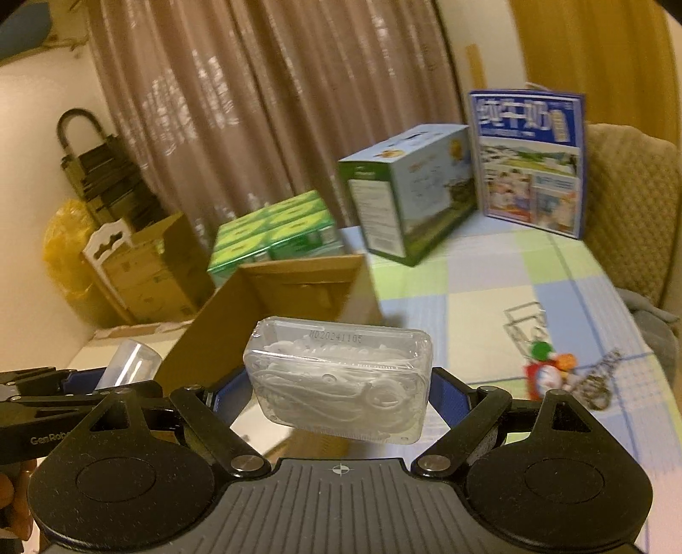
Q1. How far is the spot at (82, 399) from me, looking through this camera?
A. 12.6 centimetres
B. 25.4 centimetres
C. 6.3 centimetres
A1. A

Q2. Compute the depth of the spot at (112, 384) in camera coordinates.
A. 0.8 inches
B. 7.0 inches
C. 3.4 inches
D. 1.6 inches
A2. B

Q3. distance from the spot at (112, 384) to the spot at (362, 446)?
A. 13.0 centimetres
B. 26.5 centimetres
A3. B

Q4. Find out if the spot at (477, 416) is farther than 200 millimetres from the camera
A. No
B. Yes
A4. A

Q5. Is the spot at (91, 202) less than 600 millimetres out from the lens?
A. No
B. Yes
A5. A

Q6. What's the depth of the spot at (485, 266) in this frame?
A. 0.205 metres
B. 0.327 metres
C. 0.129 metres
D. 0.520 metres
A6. D

